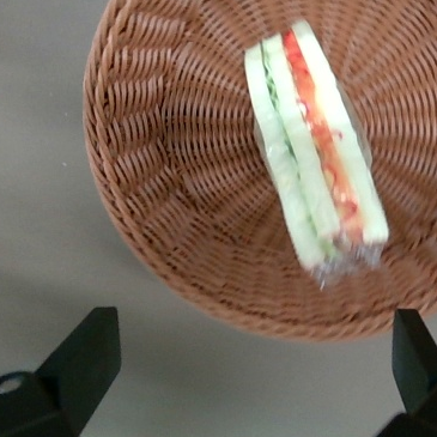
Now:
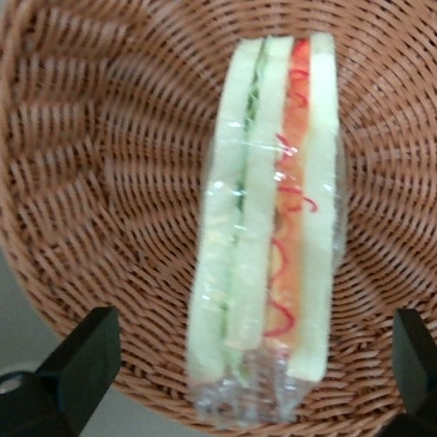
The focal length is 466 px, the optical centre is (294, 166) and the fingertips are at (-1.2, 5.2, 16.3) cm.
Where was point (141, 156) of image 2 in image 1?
[208, 163]
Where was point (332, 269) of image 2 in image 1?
[367, 168]
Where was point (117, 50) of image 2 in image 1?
[162, 95]
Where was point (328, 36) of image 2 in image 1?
[303, 22]
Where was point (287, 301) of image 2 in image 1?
[346, 197]
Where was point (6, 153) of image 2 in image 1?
[121, 194]
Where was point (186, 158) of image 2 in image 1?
[240, 151]
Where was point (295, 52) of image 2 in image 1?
[285, 42]
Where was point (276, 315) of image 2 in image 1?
[343, 208]
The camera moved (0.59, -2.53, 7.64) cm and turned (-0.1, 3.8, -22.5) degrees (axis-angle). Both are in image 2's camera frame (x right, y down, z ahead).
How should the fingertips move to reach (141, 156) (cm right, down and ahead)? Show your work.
In image 1: (208, 163)
Lens distortion: small
Corrected for the turn = (208, 163) rotated by (0.1, -3.8, 22.5) degrees = (184, 123)
Shift in x = 184 - 141 = 43 px
Pixels from centre = 184 - 294 = -110 px
Depth = (focal length · move right - pixels from centre · move ahead) / shift = (466 · 0.59 - (-110) · 7.64) / 43 = (274.94 - (-840.4)) / 43 = 1115.34 / 43 = 25.9 cm
Right of the camera = (x - centre x) · depth / focal length = (141 - 294) · 25.9 / 466 = -8.5 cm
Down from the camera = (y - centre y) · depth / focal length = (156 - 166) · 25.9 / 466 = -0.6 cm
Offset = (right, down, depth) - fingertips = (-8.5, -0.6, 25.9) - (-1.2, 5.2, 16.3) = (-7.3, -5.8, 9.6) cm
Between the fingers? no
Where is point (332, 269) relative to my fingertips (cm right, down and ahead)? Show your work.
In image 1: (367, 168)
Lens distortion: small
Corrected for the turn = (367, 168) rotated by (0.1, -3.8, 22.5) degrees = (330, 189)
Shift in y = 189 - 269 = -80 px
Pixels from centre = 189 - 166 = 23 px
Depth = (focal length · move down - pixels from centre · move ahead) / shift = (466 · (-2.53) - 23 · 7.64) / (-80) = (-1178.98 - 175.72) / (-80) = -1354.7 / (-80) = 16.9 cm
Right of the camera = (x - centre x) · depth / focal length = (332 - 294) · 16.9 / 466 = 1.4 cm
Down from the camera = (y - centre y) · depth / focal length = (269 - 166) · 16.9 / 466 = 3.7 cm
Offset = (right, down, depth) - fingertips = (1.4, 3.7, 16.9) - (-1.2, 5.2, 16.3) = (2.6, -1.5, 0.6) cm
Between the fingers? maybe
